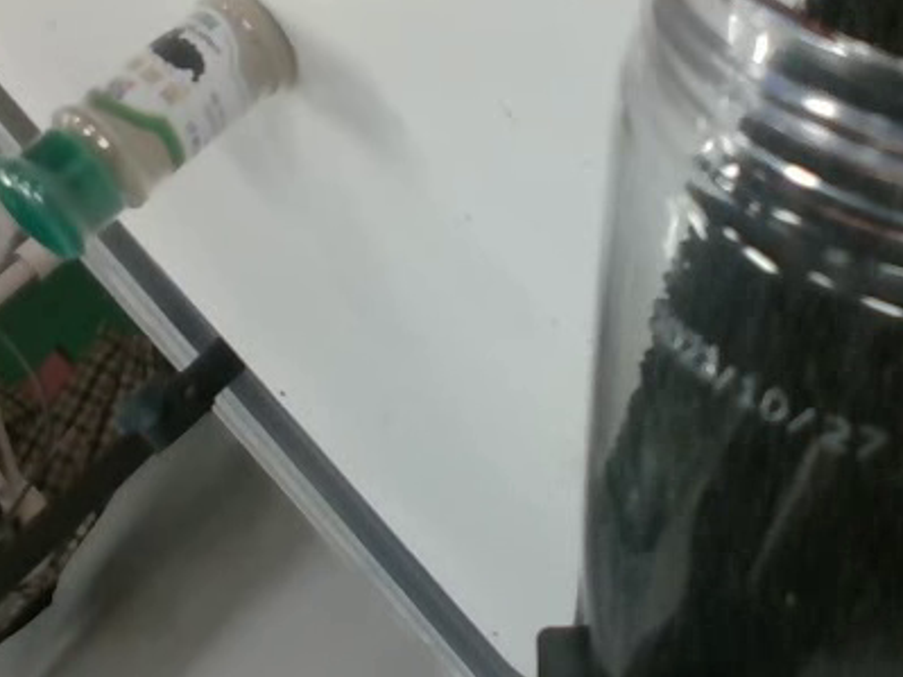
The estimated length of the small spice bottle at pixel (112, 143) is 10.8 centimeters.
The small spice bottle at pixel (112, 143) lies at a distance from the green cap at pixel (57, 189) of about 2.3 centimeters.
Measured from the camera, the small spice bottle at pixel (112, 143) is 42.8 centimeters away.
